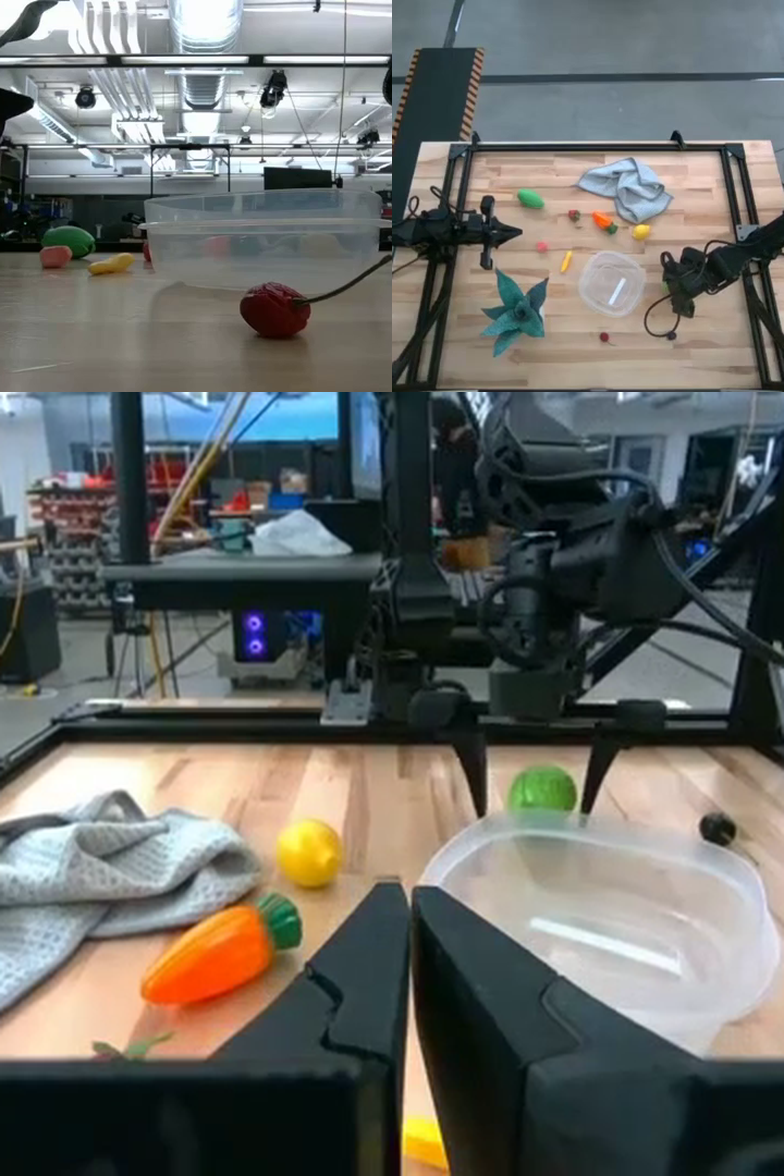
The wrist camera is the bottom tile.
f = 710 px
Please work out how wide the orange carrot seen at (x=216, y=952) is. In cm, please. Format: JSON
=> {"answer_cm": 3.8}
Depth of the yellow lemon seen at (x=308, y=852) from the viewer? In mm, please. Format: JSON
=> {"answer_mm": 455}
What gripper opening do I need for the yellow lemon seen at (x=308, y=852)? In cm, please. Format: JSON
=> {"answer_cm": 4.3}
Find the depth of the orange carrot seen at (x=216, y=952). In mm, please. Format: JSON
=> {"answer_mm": 358}
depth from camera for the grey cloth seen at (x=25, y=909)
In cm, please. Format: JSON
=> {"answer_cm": 42.6}
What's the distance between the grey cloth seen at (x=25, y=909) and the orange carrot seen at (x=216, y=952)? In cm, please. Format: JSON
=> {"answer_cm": 14.5}
